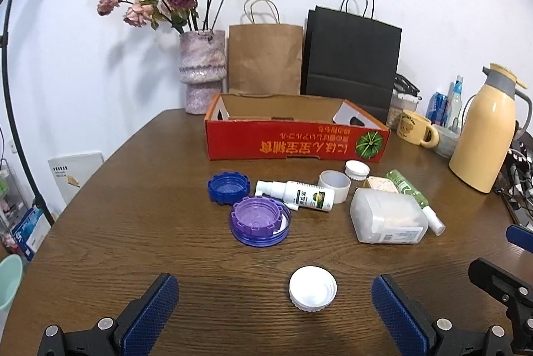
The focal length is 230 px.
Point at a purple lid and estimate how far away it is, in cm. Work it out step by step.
Position in the image: (254, 216)
Opposite edges: (230, 215), (281, 217)
Apparent span = √((281 − 230)² + (217 − 215)²) = 51 px
Physical span ≈ 5.3 cm
Depth = focal length × physical span / apparent span = 230 × 5.3 / 51 = 23.9 cm
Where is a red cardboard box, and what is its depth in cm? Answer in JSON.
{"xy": [279, 125], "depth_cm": 33.8}
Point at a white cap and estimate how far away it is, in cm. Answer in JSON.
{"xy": [435, 224], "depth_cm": 24.7}
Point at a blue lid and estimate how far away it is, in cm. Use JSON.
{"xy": [227, 187], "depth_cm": 28.6}
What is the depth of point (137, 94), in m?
0.597
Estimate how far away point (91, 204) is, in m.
0.259
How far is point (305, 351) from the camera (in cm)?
15.0
